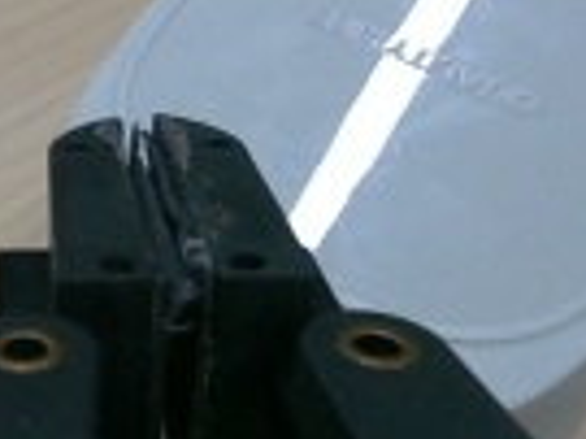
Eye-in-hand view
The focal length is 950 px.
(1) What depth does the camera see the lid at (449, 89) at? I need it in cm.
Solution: Around 14.1 centimetres.
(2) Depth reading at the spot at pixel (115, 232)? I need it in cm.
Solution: Around 8.8 centimetres.
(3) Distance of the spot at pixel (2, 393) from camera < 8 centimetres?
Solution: Yes.
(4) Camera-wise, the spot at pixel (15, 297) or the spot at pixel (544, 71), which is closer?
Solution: The spot at pixel (15, 297).
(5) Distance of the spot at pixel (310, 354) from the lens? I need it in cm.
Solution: Around 7.6 centimetres.
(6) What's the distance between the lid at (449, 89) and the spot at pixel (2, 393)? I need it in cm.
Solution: Around 9.1 centimetres.
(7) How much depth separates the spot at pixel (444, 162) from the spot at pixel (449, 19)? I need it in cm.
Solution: Around 2.1 centimetres.
